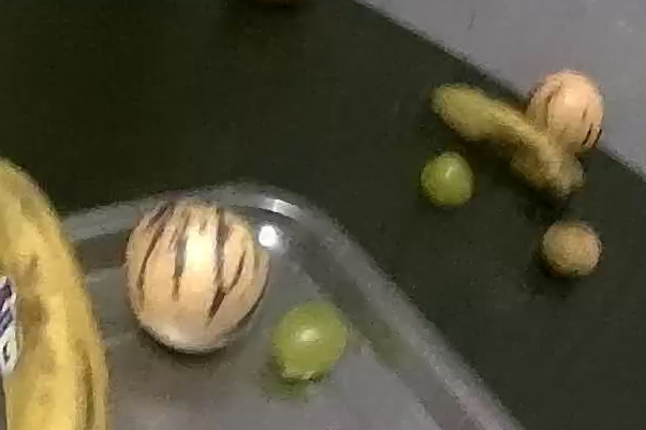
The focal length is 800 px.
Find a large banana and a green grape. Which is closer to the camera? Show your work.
Large banana: at (43, 336), depth ≈ 24.4 cm
Green grape: at (307, 339), depth ≈ 28.2 cm
Depths: 24.4 < 28.2
Answer: large banana
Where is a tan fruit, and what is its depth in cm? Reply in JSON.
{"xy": [571, 246], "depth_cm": 35.4}
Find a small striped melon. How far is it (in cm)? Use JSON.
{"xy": [569, 106], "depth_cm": 43.8}
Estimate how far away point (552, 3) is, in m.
0.481
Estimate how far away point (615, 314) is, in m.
0.360
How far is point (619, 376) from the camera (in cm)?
32.8
